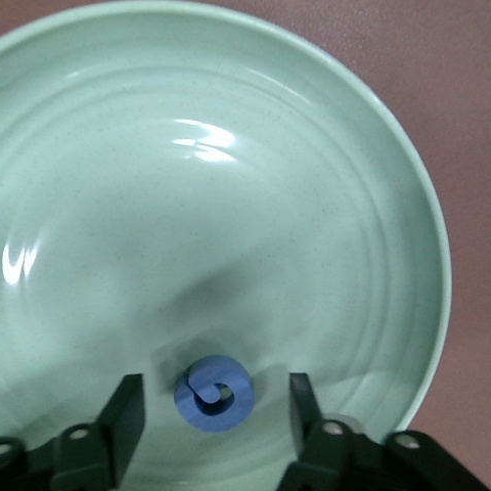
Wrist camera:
| the mint green plate at [159, 186] separation from fingertips | 9 centimeters |
